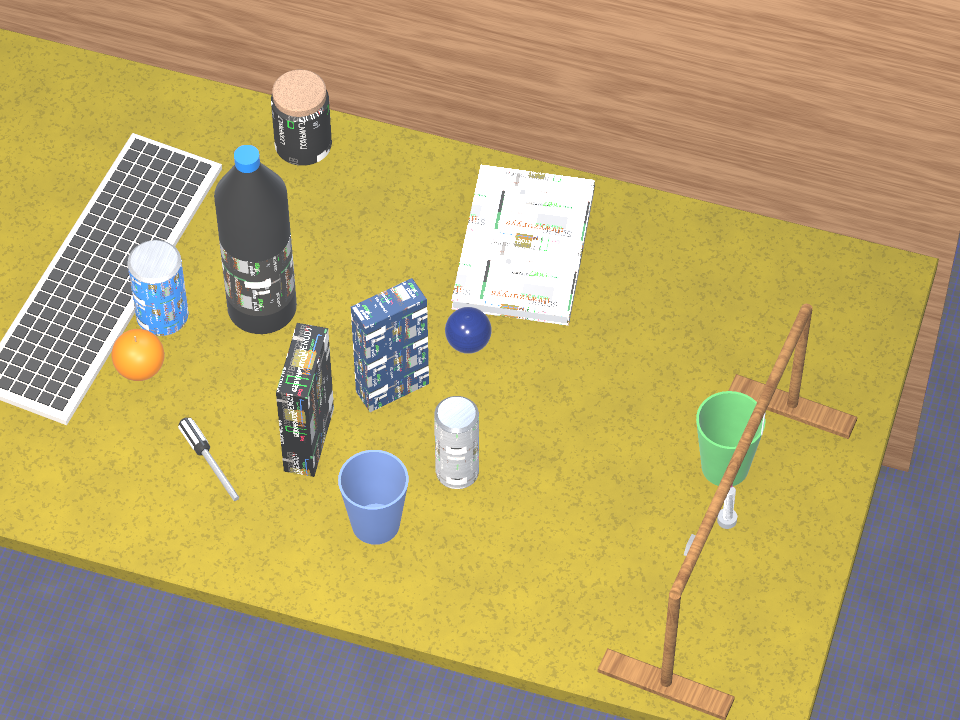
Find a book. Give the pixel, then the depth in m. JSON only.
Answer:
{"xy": [524, 244], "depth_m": 3.972}

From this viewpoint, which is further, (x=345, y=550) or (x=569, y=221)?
(x=569, y=221)

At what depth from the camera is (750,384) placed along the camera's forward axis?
3860 millimetres

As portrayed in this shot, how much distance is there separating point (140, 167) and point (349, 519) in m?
0.612

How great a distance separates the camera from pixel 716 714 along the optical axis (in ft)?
11.833

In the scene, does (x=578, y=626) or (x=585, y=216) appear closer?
(x=578, y=626)

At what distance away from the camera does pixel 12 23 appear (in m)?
4.476

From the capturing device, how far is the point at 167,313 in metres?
3.874

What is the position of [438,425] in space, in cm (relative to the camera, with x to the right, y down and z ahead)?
(-4.9, 7.8, 368.6)

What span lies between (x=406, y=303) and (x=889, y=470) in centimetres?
124.3

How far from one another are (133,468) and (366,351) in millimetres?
328

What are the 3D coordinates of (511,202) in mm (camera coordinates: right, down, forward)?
(41, -203, 4010)

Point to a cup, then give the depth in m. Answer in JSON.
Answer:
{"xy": [374, 494], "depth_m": 3.760}

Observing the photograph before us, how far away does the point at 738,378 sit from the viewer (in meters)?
3.865

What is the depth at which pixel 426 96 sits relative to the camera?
431.9 cm

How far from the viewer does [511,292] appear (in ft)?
12.894

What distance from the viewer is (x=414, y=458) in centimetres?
381.4

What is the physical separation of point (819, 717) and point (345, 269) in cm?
104.2
